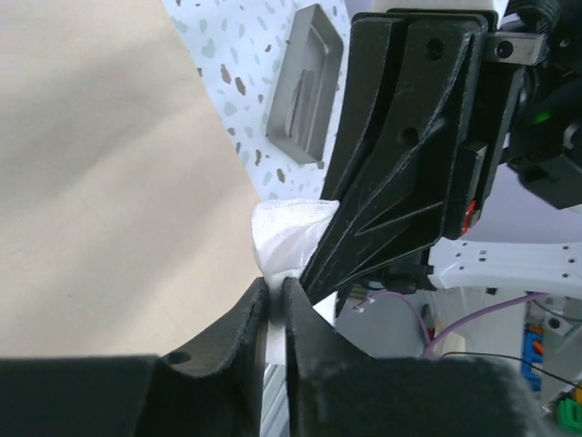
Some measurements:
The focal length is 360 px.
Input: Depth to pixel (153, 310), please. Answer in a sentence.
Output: The camera sees pixel (153, 310) at a depth of 309 millimeters.
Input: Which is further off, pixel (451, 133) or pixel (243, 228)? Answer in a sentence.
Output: Of pixel (451, 133) and pixel (243, 228), the more remote from the camera is pixel (243, 228).
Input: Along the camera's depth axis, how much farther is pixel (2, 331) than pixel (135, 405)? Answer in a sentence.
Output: The depth of pixel (2, 331) exceeds that of pixel (135, 405) by 193 millimeters.
